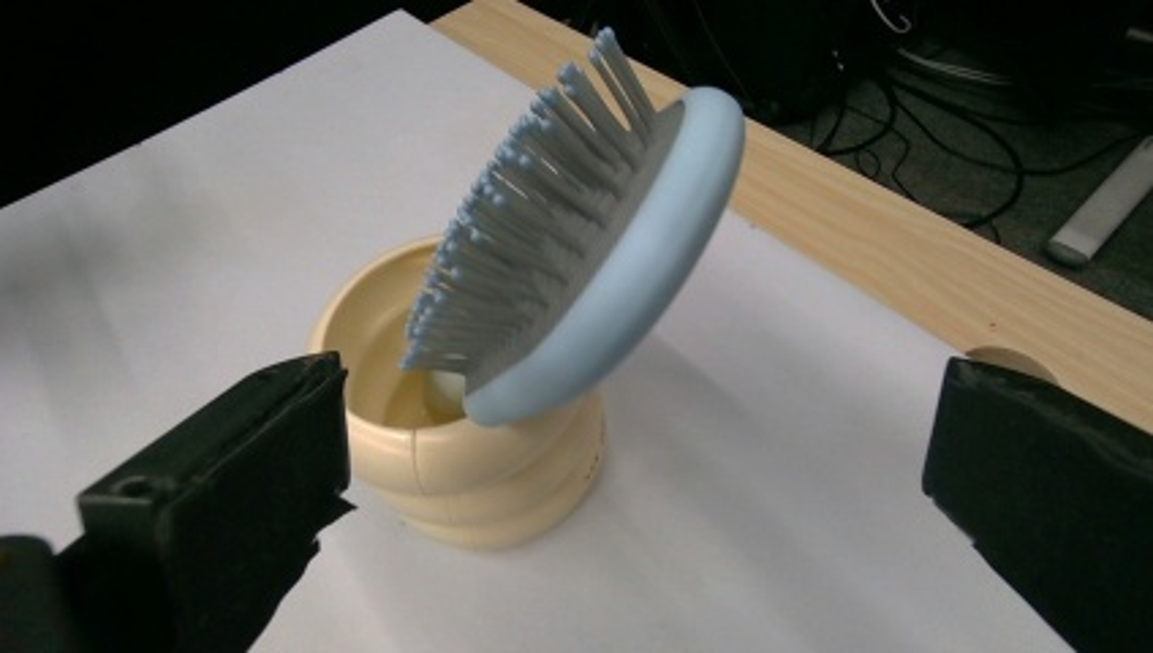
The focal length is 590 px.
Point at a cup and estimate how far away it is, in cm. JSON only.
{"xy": [463, 450], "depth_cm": 17.9}
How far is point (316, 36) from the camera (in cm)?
56.8
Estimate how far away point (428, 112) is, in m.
0.443
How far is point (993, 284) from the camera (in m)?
0.325
